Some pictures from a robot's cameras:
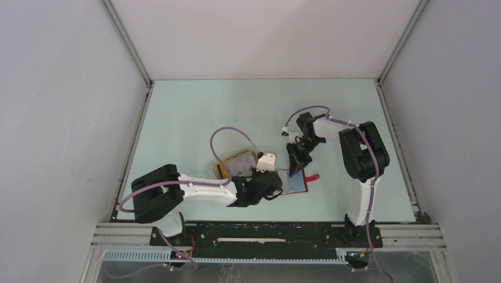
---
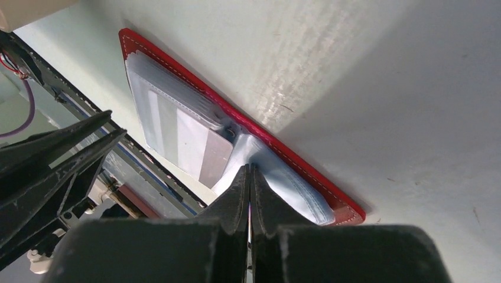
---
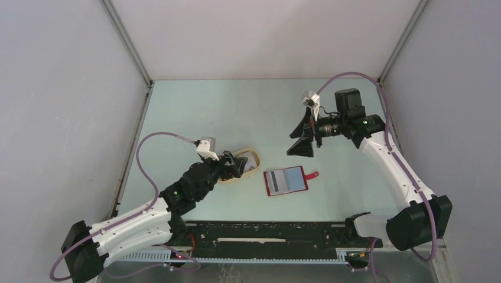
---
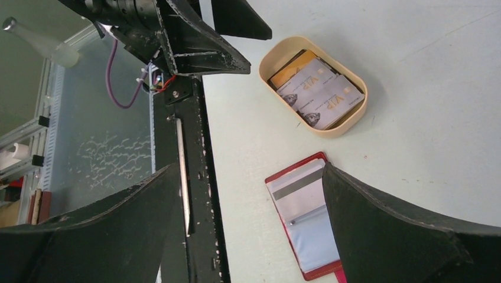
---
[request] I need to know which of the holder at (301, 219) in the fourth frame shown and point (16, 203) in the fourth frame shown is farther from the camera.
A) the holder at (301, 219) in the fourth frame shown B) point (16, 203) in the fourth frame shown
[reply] B) point (16, 203) in the fourth frame shown
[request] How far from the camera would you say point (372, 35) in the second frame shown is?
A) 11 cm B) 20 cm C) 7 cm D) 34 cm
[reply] C) 7 cm
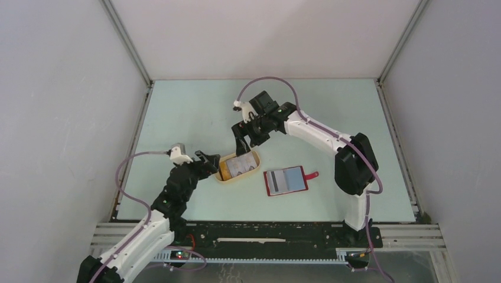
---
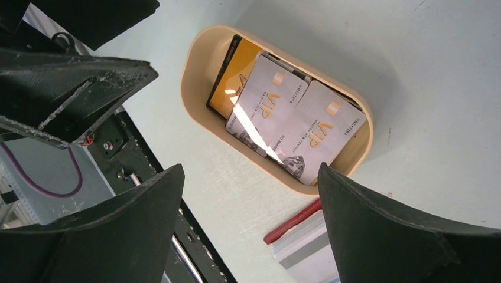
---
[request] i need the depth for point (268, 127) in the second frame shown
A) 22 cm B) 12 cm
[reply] B) 12 cm
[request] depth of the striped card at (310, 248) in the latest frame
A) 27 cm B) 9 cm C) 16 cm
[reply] A) 27 cm
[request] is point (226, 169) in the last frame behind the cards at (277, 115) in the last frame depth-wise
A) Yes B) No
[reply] A) Yes
